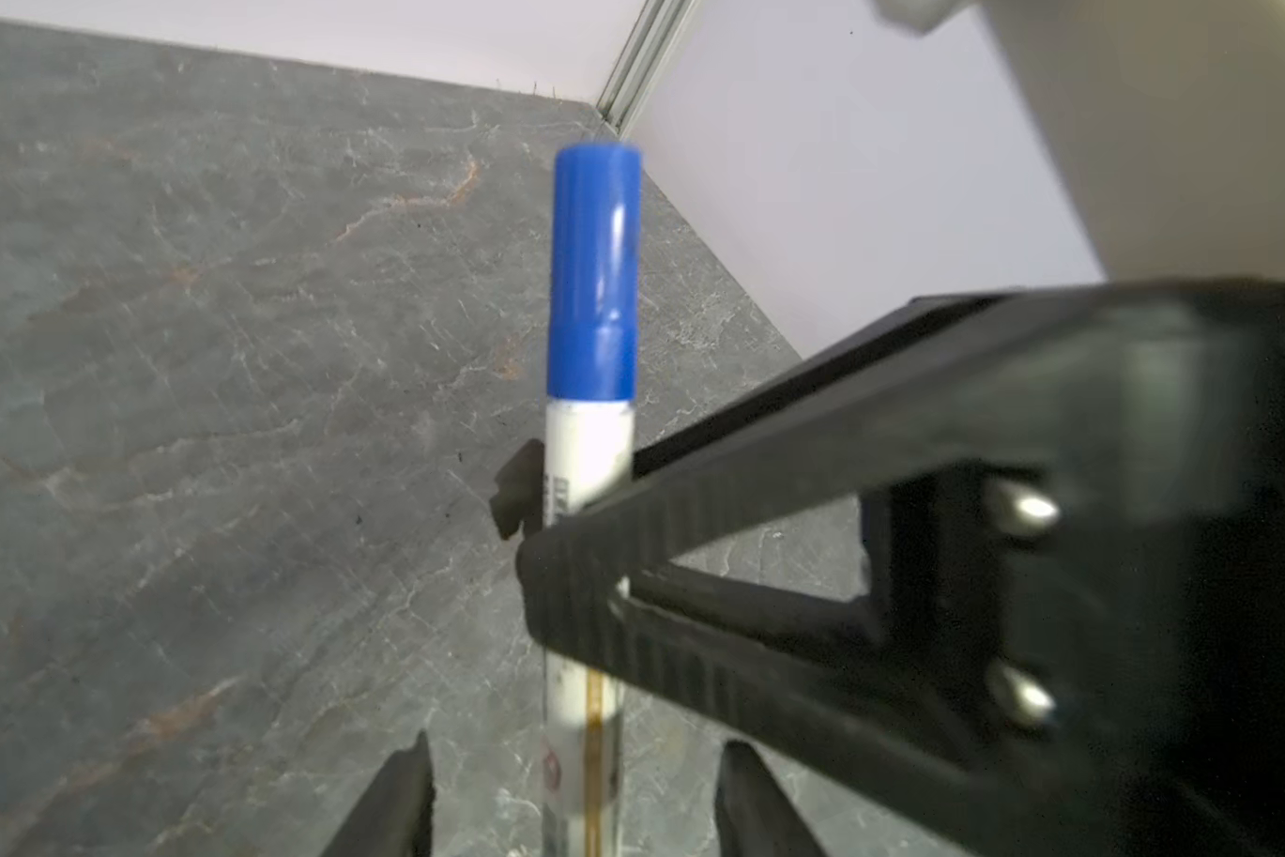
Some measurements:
[request] Find the true width of the blue cap near (593, 170).
[reply] around 0.5 in
[request] How far back from the lens is the blue cap near (593, 170)?
[reply] around 3.6 in
